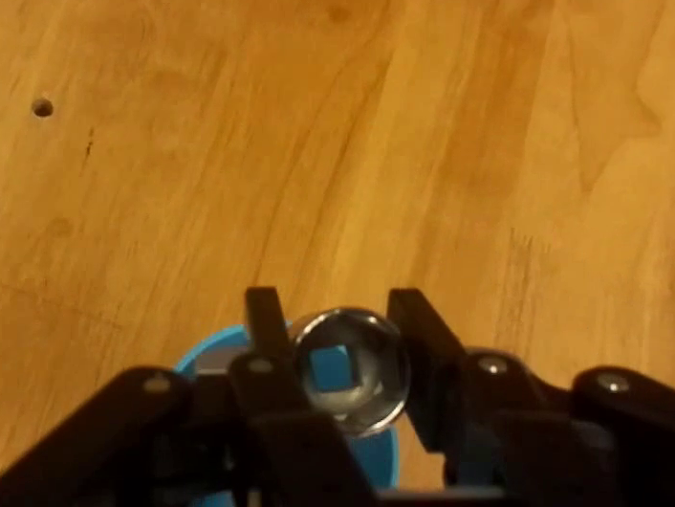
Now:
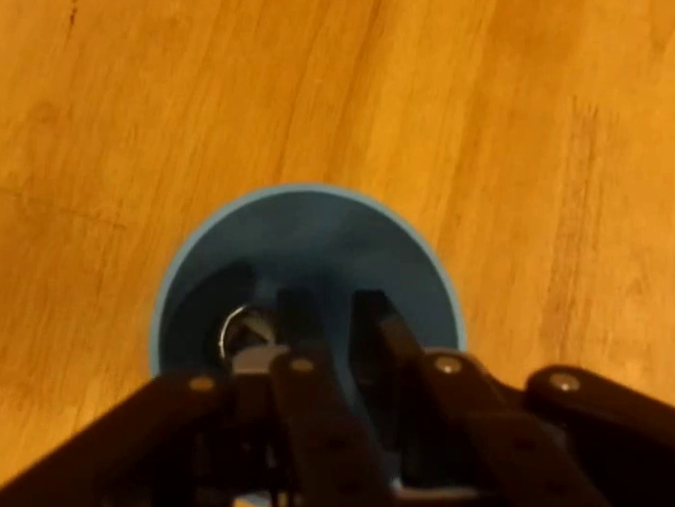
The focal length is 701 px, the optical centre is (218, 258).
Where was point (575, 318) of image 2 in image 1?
hidden
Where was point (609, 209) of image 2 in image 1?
[539, 327]
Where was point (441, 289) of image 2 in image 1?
moved
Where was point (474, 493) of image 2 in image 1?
on the gripper
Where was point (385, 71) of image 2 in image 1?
[350, 201]
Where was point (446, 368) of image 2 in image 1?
on the gripper
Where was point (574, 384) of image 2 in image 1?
on the gripper
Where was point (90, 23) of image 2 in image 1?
[103, 154]
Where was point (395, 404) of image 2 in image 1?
on the gripper
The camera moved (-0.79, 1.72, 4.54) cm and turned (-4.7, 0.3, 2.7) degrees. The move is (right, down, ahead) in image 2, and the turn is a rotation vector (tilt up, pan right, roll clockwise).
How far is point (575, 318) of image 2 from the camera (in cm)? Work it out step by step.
In image 1: hidden, so can't triangulate
Depth by eye ≈ 26.1 cm
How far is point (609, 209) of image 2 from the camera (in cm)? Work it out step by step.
In image 1: (539, 327)
Lens distortion: small
Without the rotation = (539, 327) rotated by (4.7, -0.3, -2.7) degrees = (535, 254)
Shift in x = 535 - 609 = -74 px
Pixels from centre = 535 - 218 = 317 px
Depth = (focal length × move right - pixels from centre × move ahead) / shift = (701 × (-0.79) - 317 × 4.54) / (-74) = (-553.79 - 1439.18) / (-74) = -1992.97 / (-74) = 26.9 cm
